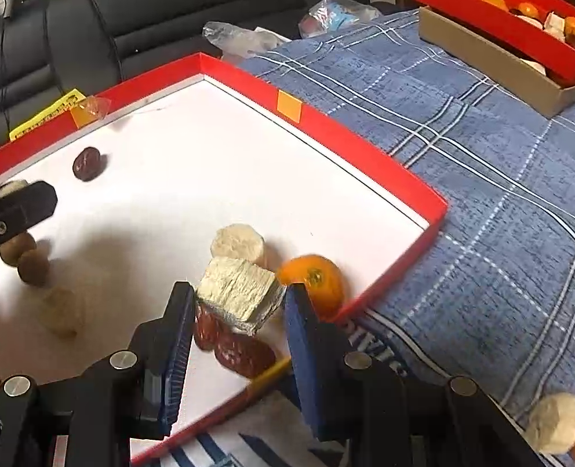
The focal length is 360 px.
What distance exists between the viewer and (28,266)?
0.540 ft

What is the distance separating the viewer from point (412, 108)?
0.922ft

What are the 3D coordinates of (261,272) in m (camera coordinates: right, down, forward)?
(-0.009, 0.013, 0.119)

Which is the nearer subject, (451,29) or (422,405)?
(422,405)

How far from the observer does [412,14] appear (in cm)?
41.4

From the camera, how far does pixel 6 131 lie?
2.618 ft

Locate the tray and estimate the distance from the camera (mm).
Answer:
(359, 148), 217 mm

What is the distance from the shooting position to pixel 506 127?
0.260m

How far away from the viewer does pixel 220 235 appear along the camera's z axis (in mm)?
167

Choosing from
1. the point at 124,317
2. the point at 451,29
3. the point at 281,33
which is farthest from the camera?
the point at 281,33

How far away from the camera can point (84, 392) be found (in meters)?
0.059

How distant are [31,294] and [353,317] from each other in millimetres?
185

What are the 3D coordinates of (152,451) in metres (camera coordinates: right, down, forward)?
(-0.050, 0.088, 0.115)

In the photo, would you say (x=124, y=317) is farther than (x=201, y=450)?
Yes

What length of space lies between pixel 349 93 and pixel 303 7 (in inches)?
35.91

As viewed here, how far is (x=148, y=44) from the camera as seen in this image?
877 millimetres

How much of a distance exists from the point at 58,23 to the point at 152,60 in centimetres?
32.4

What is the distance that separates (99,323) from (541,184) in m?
0.307

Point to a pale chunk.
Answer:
(555, 423)
